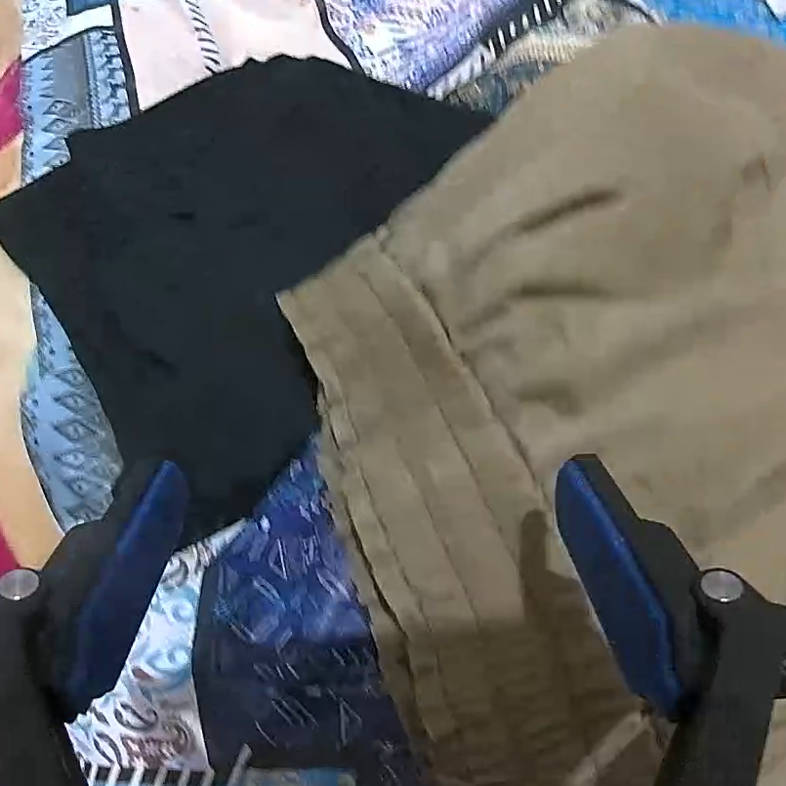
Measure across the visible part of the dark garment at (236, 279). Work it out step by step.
Real size ~ 21.4 cm
Endpoints: (84, 367), (445, 161)
Size in the image = sqrt((445 - 84)**2 + (367 - 161)**2) = 416 px
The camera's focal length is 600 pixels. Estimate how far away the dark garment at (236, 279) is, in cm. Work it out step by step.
Depth = focal length * real size / size in the image = 600 * 21.4 / 416 = 30.9 cm
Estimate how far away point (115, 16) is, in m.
0.40
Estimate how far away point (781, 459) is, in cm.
12.7
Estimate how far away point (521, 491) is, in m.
0.15
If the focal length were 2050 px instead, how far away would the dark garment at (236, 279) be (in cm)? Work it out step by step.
Depth = focal length * real size / size in the image = 2050 * 21.4 / 416 = 105.5 cm
